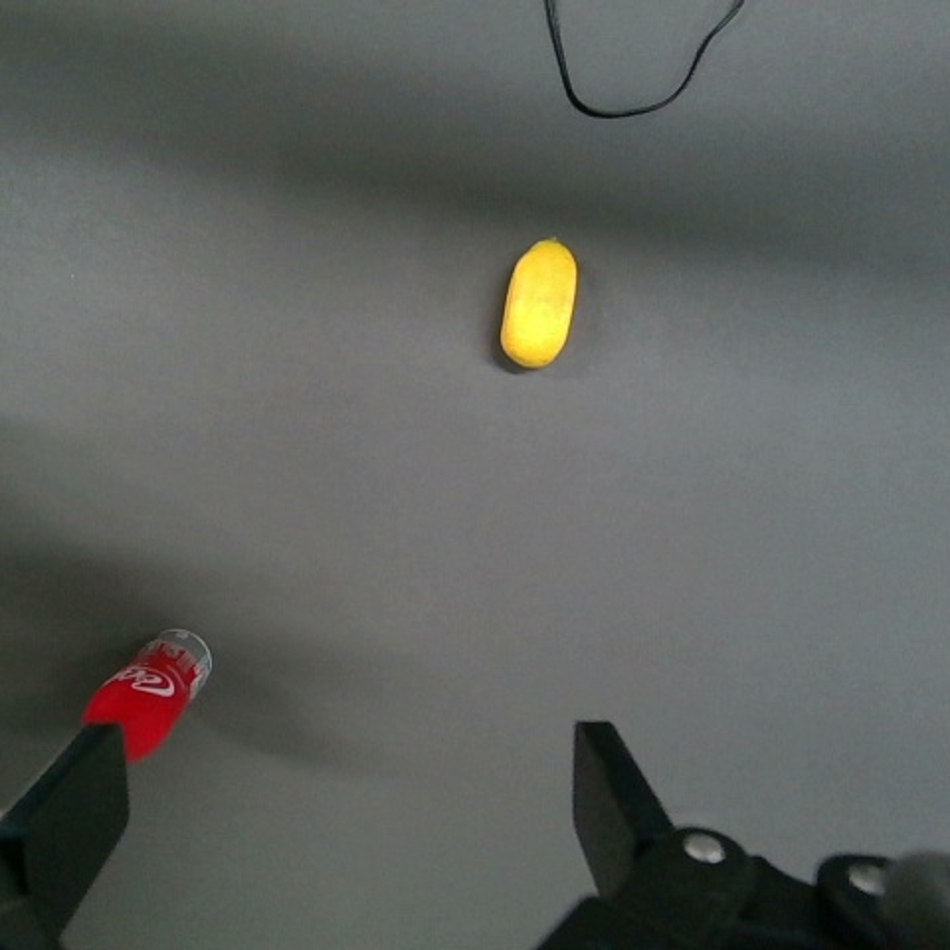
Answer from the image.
<question>In the camera view, does sliding the yellow lemon toward the small red bottle at 143,705 mean moving it right or left?</question>
<answer>left</answer>
<question>If the arm carries something sideways from the small red bottle at 143,705 to the yellow lemon, which direction does it move across the picture, left or right?</question>
<answer>right</answer>
<question>If the items were listed from top to bottom as they appear in the image, would the yellow lemon come after the small red bottle at 143,705?</question>
<answer>no</answer>
